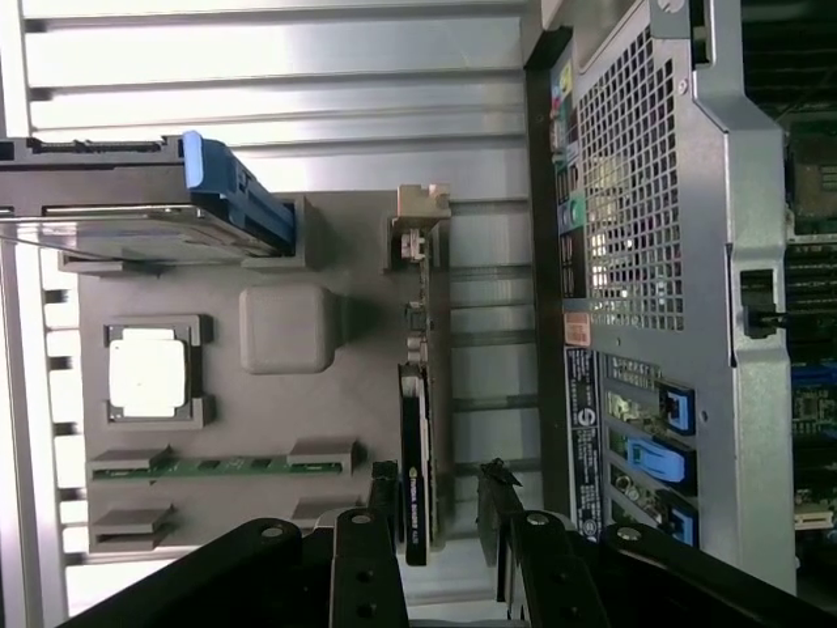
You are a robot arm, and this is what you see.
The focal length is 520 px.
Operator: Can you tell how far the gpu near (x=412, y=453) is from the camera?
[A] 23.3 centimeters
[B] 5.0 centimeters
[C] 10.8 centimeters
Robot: A
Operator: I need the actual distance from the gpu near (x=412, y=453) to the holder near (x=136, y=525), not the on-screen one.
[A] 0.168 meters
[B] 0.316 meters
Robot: A
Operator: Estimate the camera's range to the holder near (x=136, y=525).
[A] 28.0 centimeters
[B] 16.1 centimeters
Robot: A
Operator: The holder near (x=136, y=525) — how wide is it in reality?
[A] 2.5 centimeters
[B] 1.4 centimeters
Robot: A
